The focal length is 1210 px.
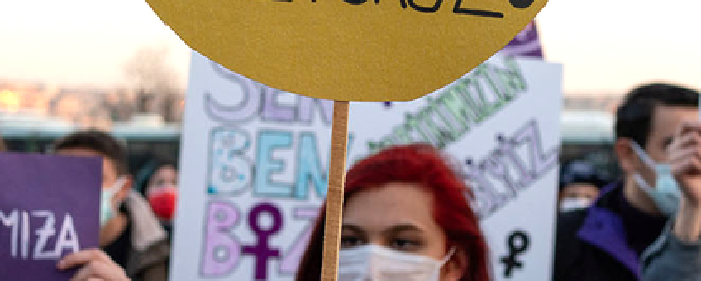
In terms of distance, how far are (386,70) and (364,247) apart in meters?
1.03

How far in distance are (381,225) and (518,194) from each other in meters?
1.85

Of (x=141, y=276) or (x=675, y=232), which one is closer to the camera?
(x=675, y=232)

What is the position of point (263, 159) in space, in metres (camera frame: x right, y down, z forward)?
(-0.33, 0.07, 4.64)

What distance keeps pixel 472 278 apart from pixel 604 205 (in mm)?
1398

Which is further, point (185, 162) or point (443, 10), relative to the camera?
point (185, 162)

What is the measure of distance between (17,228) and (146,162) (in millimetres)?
14174

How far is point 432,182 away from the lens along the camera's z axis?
9.36ft

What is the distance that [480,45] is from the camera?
71.2 inches

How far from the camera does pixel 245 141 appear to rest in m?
4.64

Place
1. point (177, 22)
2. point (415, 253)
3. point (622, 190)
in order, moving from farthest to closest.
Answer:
point (622, 190) > point (415, 253) > point (177, 22)

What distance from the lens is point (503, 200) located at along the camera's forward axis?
14.9ft

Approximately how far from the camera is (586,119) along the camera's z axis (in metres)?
18.1

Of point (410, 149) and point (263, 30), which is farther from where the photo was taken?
point (410, 149)

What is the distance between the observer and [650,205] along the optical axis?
162 inches

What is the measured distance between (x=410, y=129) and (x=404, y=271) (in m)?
2.01

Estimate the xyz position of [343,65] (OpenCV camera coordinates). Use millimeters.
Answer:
(-12, -111, 1795)

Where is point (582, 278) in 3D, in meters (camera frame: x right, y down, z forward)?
(0.76, 0.45, 3.98)

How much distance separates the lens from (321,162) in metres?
4.65

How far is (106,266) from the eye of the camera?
9.03 ft

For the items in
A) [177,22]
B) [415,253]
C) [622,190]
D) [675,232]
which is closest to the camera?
[177,22]

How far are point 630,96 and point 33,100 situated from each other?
45.7 metres

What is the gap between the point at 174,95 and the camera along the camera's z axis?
139 feet
